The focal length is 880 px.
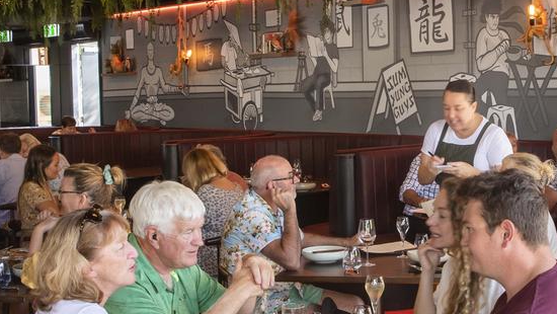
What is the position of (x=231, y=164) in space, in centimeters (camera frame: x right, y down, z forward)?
(-51, 8, 993)

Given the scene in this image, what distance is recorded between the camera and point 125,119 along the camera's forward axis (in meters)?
13.6

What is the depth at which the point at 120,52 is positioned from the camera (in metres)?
15.1

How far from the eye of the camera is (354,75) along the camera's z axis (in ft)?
35.6

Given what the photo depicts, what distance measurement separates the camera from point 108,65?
1541 centimetres

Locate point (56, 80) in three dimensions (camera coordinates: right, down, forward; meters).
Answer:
(-4.13, -1.46, 17.04)

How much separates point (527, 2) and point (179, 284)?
6739 millimetres

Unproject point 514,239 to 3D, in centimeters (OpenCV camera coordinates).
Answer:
(58, 20, 211)

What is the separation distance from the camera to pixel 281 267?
4.22m

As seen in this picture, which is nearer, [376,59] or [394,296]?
[394,296]

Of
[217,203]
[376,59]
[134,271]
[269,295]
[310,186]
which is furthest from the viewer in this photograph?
[376,59]

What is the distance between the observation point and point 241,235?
4.15m

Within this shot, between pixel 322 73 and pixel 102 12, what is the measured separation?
362cm

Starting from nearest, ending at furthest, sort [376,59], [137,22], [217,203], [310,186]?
[217,203] < [310,186] < [376,59] < [137,22]

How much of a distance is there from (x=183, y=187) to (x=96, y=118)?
13515 millimetres

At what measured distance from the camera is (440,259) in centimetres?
317

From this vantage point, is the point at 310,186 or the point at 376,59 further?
the point at 376,59

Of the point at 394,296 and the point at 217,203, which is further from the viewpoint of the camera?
the point at 394,296

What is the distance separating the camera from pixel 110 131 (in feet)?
45.4

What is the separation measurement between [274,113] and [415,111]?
262 centimetres

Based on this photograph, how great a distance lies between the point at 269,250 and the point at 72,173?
1.30 metres

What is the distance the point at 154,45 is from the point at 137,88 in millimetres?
910

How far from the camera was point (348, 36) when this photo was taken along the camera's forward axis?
35.8 ft
